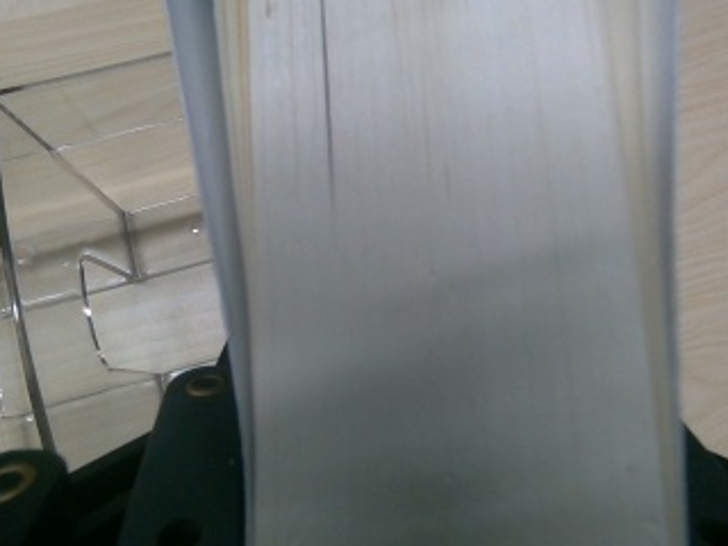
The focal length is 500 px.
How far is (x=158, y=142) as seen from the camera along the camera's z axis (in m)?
0.29

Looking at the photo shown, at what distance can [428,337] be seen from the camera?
61 mm

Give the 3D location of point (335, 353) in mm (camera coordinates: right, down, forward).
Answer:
(-4, 10, 61)

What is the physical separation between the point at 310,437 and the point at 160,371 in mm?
234

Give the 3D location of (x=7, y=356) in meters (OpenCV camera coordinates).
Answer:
(-0.196, 0.046, 0.258)

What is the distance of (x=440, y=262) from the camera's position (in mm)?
62

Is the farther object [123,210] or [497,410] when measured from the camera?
[123,210]

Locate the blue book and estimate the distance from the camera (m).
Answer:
(444, 283), 0.062 m

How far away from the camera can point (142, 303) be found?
27.2 centimetres

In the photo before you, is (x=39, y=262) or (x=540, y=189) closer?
(x=540, y=189)

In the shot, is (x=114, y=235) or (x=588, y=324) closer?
(x=588, y=324)

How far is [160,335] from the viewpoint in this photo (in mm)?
270

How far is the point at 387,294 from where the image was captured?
61 mm

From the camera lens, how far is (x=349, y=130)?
62 millimetres

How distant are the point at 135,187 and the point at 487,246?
0.898 ft

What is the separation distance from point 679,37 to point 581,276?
1.240 ft

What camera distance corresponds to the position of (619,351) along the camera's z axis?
62 millimetres

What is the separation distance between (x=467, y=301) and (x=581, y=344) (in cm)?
1.5

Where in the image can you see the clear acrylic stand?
(46, 249)
